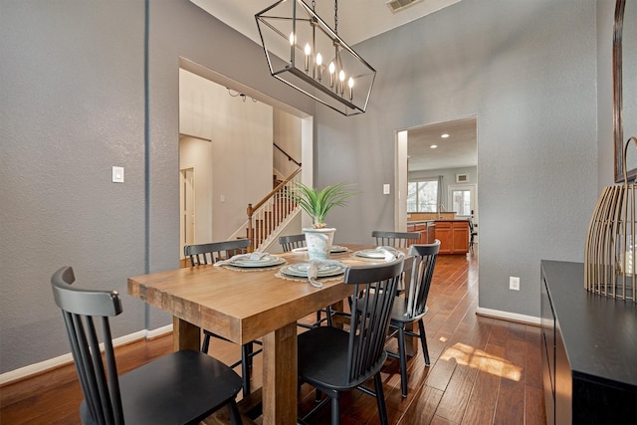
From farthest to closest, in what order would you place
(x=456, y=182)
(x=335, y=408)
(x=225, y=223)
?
(x=456, y=182), (x=225, y=223), (x=335, y=408)

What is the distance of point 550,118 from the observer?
2.51 metres

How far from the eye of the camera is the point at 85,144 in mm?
2074

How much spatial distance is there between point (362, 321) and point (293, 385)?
13.6 inches

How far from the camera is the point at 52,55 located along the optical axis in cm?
193

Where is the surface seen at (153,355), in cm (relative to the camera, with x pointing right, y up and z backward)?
(-121, -106, -211)

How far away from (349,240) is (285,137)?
176 inches

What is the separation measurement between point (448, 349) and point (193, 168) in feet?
18.1

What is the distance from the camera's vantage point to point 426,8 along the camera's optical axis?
3115 millimetres

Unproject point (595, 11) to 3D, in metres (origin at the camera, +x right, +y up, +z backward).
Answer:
(2.27, 1.65, -2.34)

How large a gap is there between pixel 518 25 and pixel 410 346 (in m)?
3.06

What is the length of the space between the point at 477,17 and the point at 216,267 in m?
3.44

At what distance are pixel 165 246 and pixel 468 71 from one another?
3.41 metres

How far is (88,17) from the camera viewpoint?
2092 mm

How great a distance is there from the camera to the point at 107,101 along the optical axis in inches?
86.1

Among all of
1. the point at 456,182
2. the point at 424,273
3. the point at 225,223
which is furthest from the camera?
the point at 456,182

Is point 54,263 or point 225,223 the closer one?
point 54,263

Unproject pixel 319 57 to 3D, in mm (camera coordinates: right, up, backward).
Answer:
(11, 1121, -2062)

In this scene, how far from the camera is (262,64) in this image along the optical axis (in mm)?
3426

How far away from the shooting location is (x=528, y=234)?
8.62 feet

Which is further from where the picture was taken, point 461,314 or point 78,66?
point 461,314

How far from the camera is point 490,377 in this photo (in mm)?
1771

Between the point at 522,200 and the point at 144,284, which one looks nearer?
the point at 144,284
